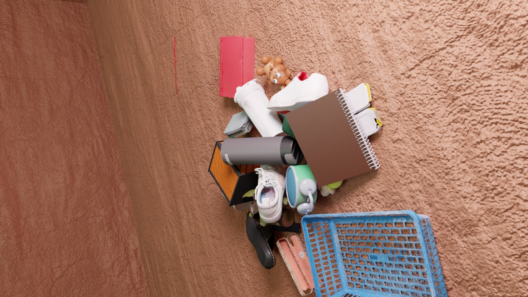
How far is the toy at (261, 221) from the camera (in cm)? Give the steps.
Opposite edges: (260, 223), (286, 198)
Actual size across the view ≈ 11.4 cm
Size in pixels = √((286 − 260)² + (223 − 198)²) = 36 px
Focal length ≈ 380 px
Distance = focal length × actual size / size in pixels = 380 × 11.4 / 36 = 120.3 cm
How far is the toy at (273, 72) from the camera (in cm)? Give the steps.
Opposite edges: (258, 67), (290, 82)
Actual size across the view ≈ 10.6 cm
Size in pixels = √((290 − 258)² + (82 − 67)²) = 35 px
Distance = focal length × actual size / size in pixels = 380 × 10.6 / 35 = 115.1 cm
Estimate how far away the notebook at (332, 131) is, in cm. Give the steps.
Opposite edges: (313, 101), (350, 177)
Actual size across the view ≈ 20.9 cm
Size in pixels = √((350 − 313)² + (177 − 101)²) = 85 px
Distance = focal length × actual size / size in pixels = 380 × 20.9 / 85 = 93.4 cm
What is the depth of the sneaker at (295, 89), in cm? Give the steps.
Opposite edges: (267, 106), (327, 78)
Actual size across the view ≈ 18.3 cm
Size in pixels = √((327 − 267)² + (106 − 78)²) = 66 px
Distance = focal length × actual size / size in pixels = 380 × 18.3 / 66 = 105.4 cm
